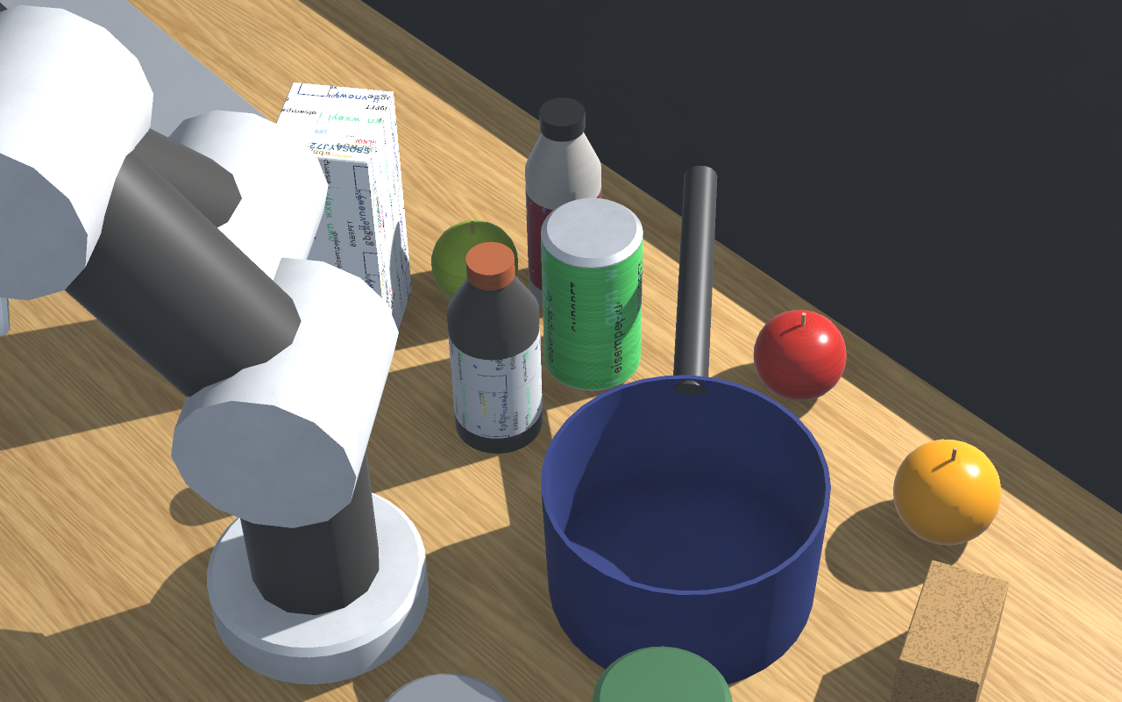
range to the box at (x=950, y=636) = 114 cm
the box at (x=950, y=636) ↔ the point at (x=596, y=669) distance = 21 cm
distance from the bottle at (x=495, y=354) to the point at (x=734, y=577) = 20 cm
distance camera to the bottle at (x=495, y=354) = 126 cm
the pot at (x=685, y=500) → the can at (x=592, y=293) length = 15 cm
